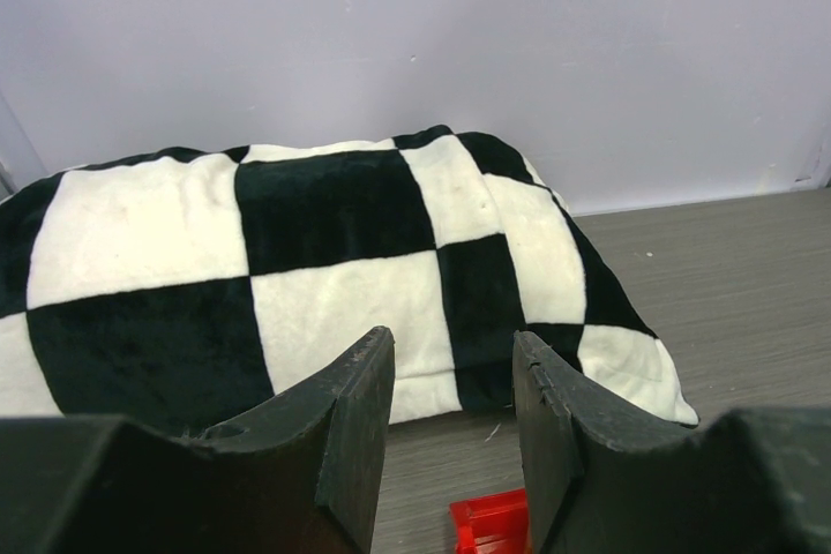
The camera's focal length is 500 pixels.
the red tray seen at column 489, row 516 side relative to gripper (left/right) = right
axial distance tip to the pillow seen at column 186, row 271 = 0.16 m
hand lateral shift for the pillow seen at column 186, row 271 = left 0.20 m
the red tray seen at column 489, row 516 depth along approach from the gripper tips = 0.02 m
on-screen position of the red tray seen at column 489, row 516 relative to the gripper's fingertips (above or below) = below
